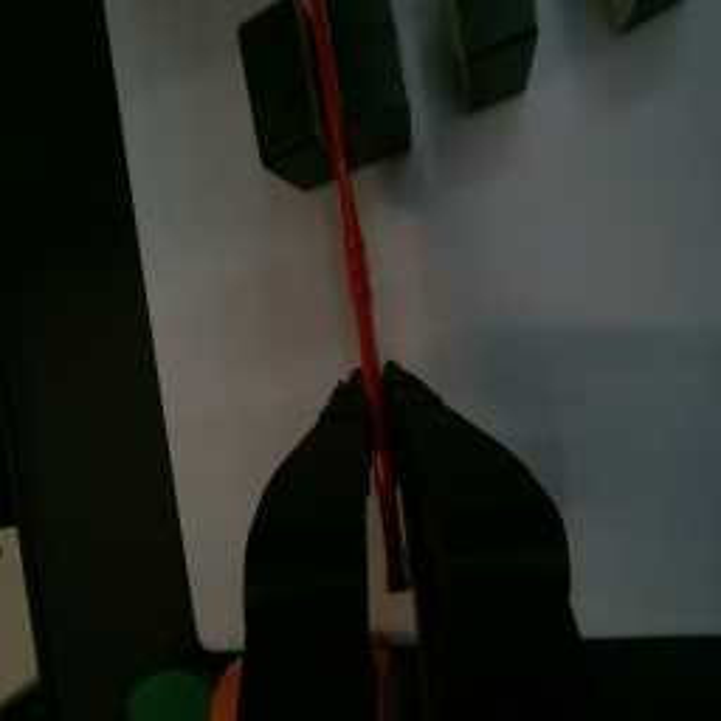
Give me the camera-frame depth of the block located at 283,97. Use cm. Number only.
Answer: 13.5
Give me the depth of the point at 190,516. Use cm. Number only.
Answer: 20.7
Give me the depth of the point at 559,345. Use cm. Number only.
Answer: 16.1
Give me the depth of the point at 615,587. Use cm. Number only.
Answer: 16.3
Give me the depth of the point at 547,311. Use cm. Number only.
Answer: 16.1
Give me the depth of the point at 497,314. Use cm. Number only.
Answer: 16.5
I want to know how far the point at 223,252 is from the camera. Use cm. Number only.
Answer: 19.2
